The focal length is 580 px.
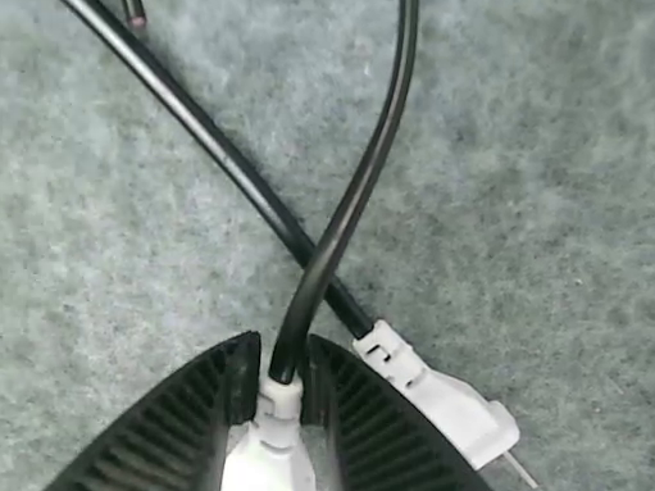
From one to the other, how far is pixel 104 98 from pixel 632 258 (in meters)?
0.124

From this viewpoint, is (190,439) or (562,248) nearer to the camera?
(190,439)

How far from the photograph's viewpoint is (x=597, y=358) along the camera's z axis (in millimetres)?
142

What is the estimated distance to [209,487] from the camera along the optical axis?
9.1 centimetres

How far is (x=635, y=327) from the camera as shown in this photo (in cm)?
14.1

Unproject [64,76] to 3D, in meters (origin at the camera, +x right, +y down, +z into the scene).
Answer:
(-0.057, -0.037, 0.125)

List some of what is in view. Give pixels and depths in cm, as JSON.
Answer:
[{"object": "white two-prong plug", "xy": [269, 472], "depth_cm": 12.9}]

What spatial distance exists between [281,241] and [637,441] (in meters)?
0.102

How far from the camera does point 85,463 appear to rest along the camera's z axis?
0.086 m

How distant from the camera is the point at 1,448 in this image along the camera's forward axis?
143 millimetres

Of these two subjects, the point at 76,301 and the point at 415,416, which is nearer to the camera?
the point at 415,416

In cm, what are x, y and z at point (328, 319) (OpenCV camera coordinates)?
(0.0, 1.8, 13.8)

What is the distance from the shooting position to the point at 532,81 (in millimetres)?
127

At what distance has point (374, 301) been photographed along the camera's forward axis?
0.137 metres

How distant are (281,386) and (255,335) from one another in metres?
0.013

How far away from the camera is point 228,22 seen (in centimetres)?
12.3

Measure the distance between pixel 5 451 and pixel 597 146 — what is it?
0.521 ft

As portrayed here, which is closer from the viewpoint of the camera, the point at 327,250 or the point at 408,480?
the point at 408,480
